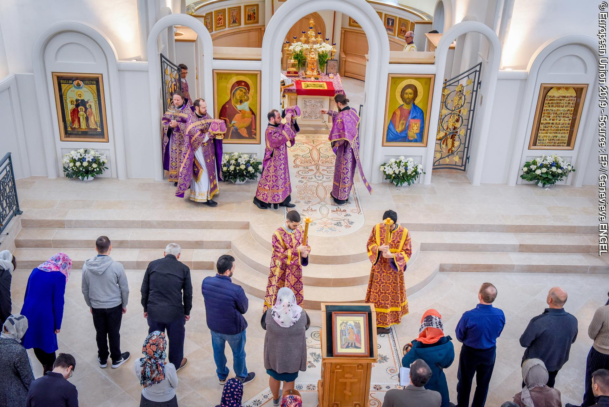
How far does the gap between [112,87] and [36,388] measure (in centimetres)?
704

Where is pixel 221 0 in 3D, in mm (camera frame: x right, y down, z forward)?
(-2643, -6486, 19000)

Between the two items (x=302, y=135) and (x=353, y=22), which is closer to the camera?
(x=302, y=135)

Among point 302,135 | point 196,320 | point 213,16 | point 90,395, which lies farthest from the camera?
point 213,16

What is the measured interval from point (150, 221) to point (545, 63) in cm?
797

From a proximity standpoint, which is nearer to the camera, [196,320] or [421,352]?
[421,352]

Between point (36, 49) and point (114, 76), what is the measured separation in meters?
1.38

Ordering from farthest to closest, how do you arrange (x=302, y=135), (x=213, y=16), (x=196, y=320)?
(x=213, y=16)
(x=302, y=135)
(x=196, y=320)

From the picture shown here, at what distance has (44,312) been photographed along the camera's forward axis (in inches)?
263

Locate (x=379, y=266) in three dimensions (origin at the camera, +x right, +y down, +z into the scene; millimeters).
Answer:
(1004, 847, 7953)

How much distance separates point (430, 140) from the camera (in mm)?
11820

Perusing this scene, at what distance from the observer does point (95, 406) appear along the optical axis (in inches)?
275

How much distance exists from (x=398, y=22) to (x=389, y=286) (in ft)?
42.6

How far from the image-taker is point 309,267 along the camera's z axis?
9.38 m

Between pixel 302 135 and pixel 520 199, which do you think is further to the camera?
pixel 302 135

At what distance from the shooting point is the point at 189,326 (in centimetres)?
850

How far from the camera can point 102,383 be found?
7344 millimetres

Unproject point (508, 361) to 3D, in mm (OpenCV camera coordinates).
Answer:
(2768, 2144, 8047)

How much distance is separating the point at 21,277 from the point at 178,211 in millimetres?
2740

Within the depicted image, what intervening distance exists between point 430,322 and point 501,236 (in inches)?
205

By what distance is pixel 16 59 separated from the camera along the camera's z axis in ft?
36.2

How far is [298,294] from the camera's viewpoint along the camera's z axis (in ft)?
26.7

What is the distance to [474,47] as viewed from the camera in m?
13.2
